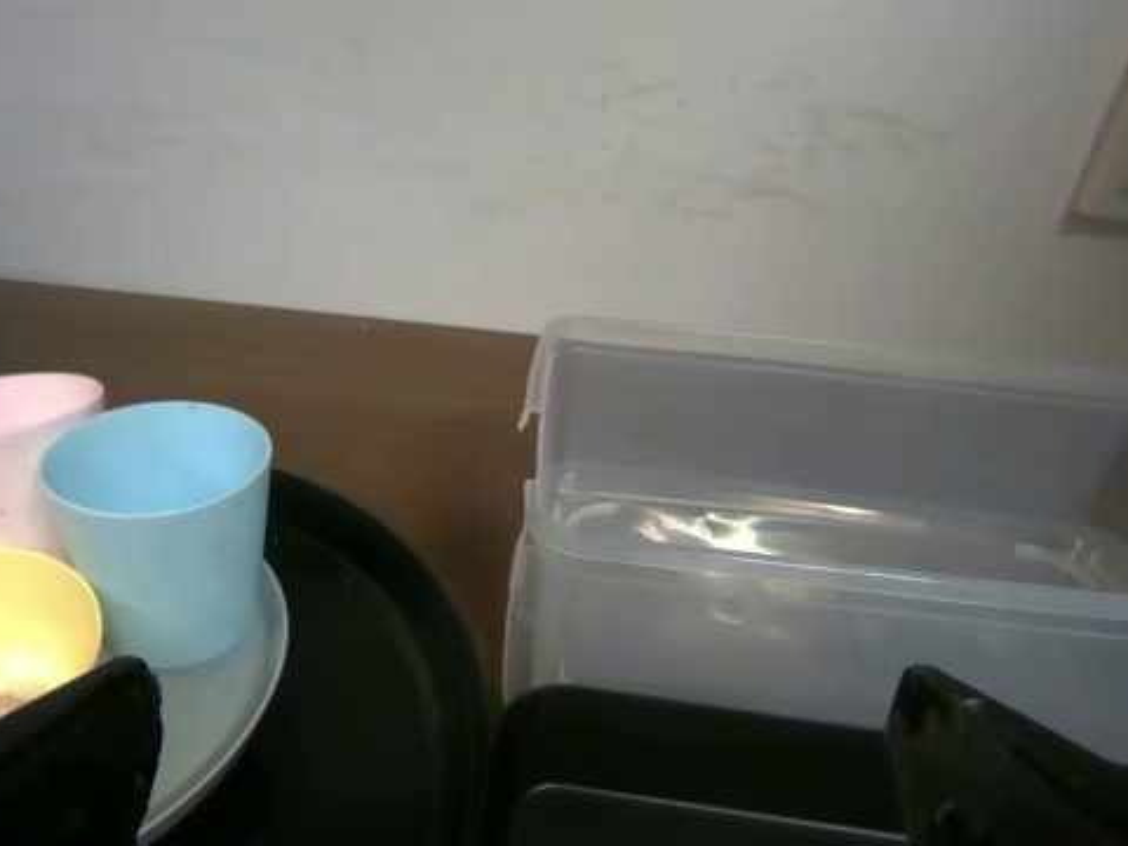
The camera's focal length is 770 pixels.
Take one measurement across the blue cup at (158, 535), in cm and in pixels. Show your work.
Actual span ≈ 6.4 cm
Edge pixels: (62, 535), (262, 535)
Span in pixels = 262 − 62 = 200 px
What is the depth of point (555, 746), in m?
0.260
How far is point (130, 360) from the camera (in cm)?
53.9
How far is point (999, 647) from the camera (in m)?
0.232
